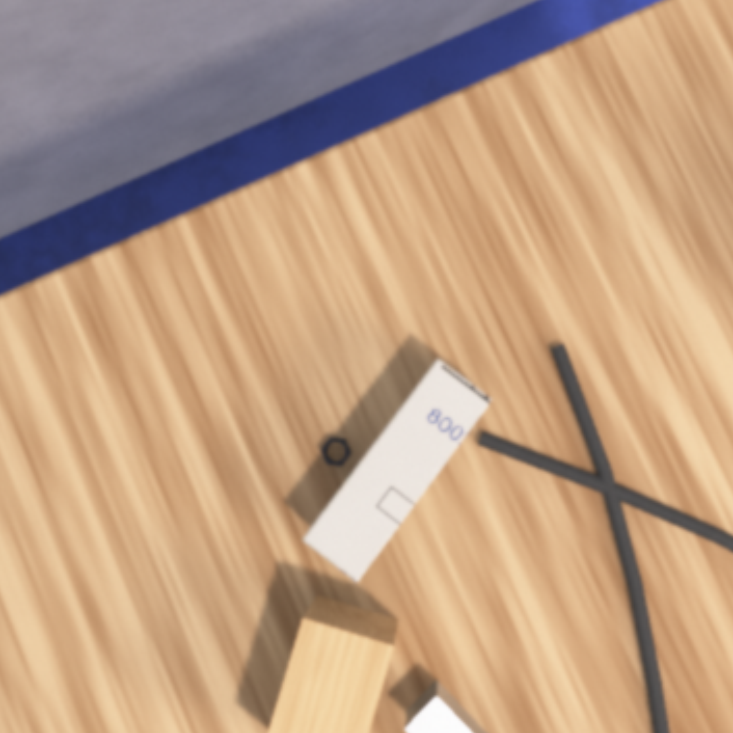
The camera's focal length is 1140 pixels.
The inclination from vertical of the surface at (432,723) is 89°.
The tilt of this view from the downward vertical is 4°.
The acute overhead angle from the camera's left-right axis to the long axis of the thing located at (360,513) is 53°.
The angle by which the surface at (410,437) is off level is 0°.
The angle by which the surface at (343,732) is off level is 0°.
